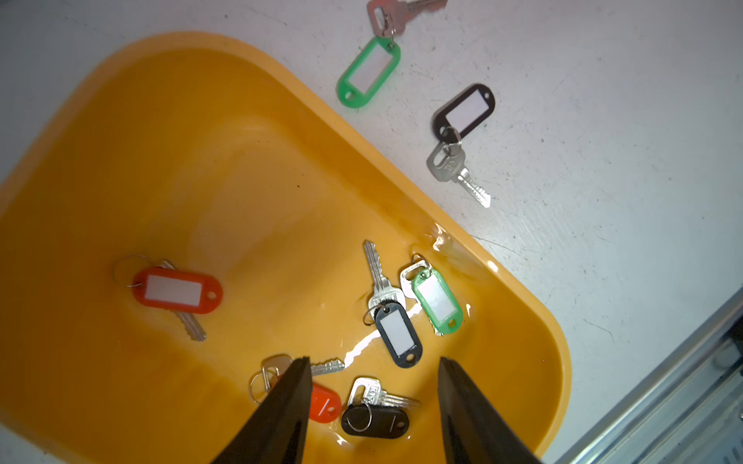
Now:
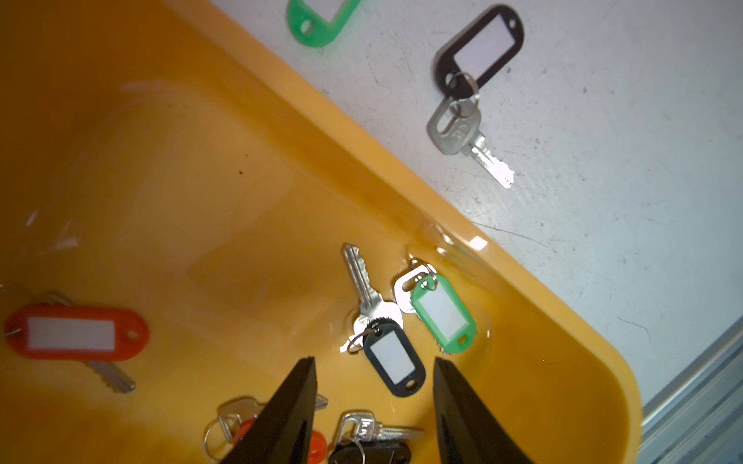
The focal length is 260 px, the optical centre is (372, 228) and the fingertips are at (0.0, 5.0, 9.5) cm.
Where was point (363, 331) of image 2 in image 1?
[375, 307]
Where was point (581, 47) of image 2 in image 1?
[537, 111]
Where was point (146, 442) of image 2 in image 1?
[208, 381]
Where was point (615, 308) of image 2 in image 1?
[581, 311]
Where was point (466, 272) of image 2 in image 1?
[455, 268]
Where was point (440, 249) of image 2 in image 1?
[436, 247]
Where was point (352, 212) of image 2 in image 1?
[372, 218]
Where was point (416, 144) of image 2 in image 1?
[419, 173]
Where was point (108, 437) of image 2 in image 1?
[187, 370]
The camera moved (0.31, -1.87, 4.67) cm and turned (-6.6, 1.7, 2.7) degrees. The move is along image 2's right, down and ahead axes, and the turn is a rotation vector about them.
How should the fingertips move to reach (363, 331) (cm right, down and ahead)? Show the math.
Same point in image 1: (375, 307)
Lens distortion: small
Corrected for the turn = (375, 307) rotated by (6.6, -1.7, -2.7) degrees = (370, 275)
Parallax in y = 275 - 331 = -56 px
Pixels from centre = 275 - 228 = 47 px
Depth = (focal length * move down - pixels from centre * move ahead) / parallax = (260 * (-1.87) - 47 * 4.67) / (-56) = (-486.2 - 219.49) / (-56) = -705.69 / (-56) = 12.6 cm
Right of the camera: about -0.4 cm
Down from the camera: about 4.7 cm
Offset = (right, down, depth) - fingertips = (-0.4, 4.7, 12.6) - (0.0, 5.0, 9.5) = (-0.4, -0.3, 3.1) cm
If I closed now, would that point be between the fingertips? no
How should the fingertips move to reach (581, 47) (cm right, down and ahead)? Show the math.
Same point in image 1: (537, 111)
Lens distortion: small
Corrected for the turn = (537, 111) rotated by (6.6, -1.7, -2.7) degrees = (530, 67)
Parallax in x = 530 - 581 = -51 px
Pixels from centre = 530 - 372 = 158 px
Depth = (focal length * move right - pixels from centre * move ahead) / parallax = (260 * 0.31 - 158 * 4.67) / (-51) = (80.6 - 737.86) / (-51) = -657.26 / (-51) = 12.9 cm
Right of the camera: about 10.4 cm
Down from the camera: about -8.4 cm
Offset = (right, down, depth) - fingertips = (10.4, -8.4, 12.9) - (0.0, 5.0, 9.5) = (10.4, -13.4, 3.4) cm
If I closed now, would that point be between the fingertips? no
